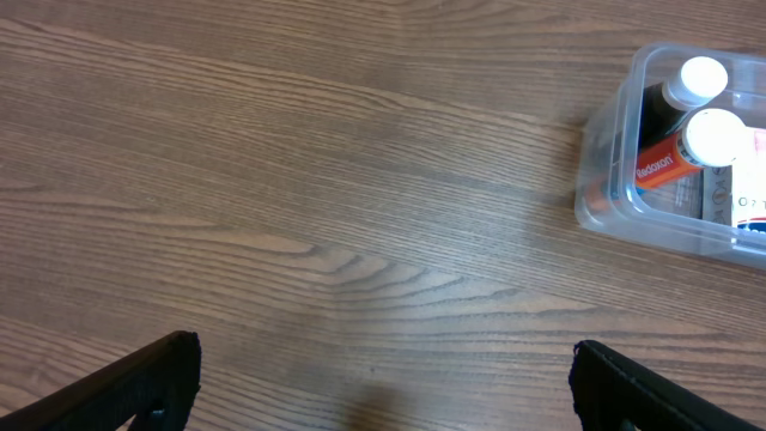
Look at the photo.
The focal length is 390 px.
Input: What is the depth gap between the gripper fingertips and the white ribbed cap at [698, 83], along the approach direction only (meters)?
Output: 0.193 meters in the pointing direction.
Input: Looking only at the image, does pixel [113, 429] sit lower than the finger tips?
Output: Yes.
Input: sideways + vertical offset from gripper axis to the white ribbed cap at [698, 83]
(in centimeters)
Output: It's 20.4 centimeters right and 4.0 centimeters up.
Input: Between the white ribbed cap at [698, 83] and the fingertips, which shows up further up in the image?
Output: The white ribbed cap at [698, 83] is further up in the image.
